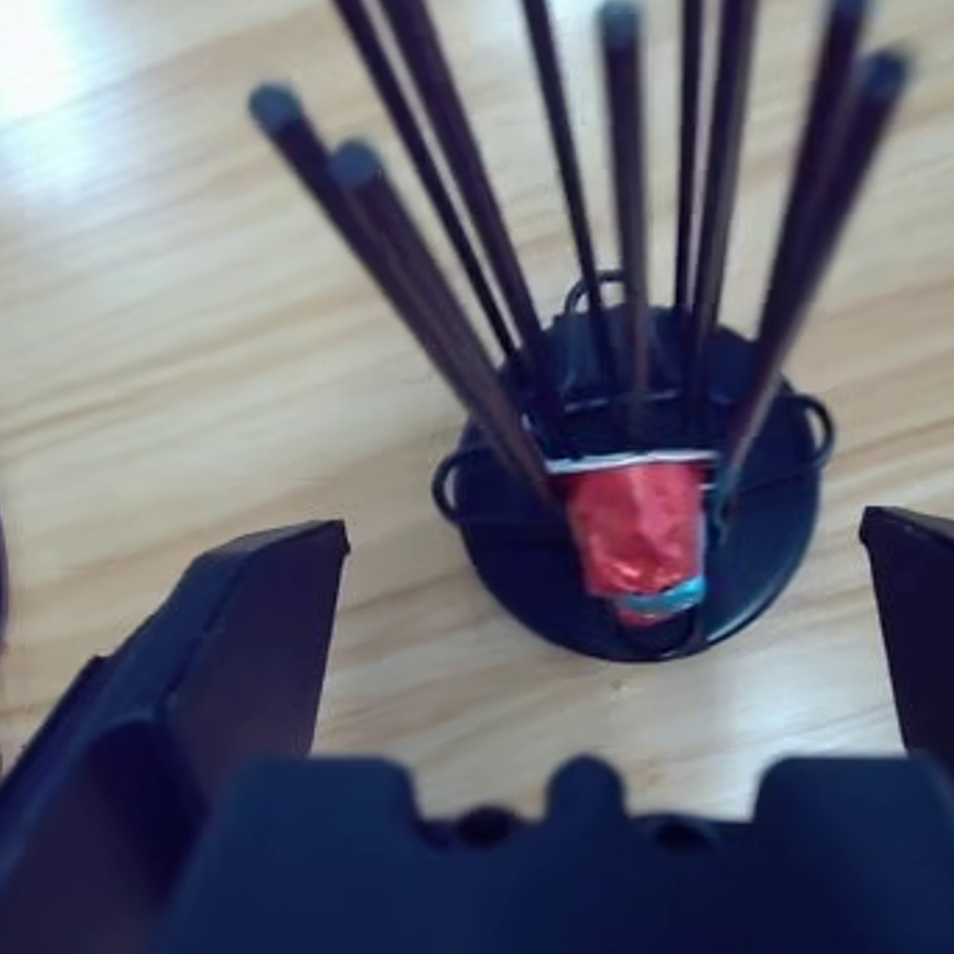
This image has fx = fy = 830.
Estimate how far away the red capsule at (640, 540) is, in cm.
16.0
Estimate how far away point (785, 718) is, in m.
0.243
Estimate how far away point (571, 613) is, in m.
0.247
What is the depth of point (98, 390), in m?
0.276
